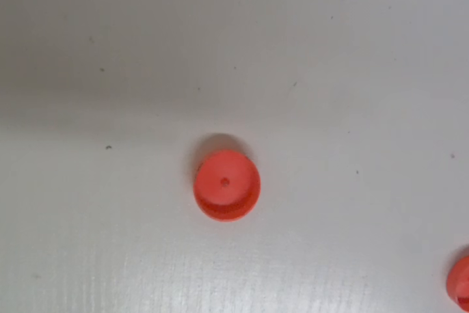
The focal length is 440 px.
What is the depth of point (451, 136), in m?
0.195
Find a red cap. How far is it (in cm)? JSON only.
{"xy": [226, 185], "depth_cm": 17.3}
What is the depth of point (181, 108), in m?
0.164
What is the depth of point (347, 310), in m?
0.205
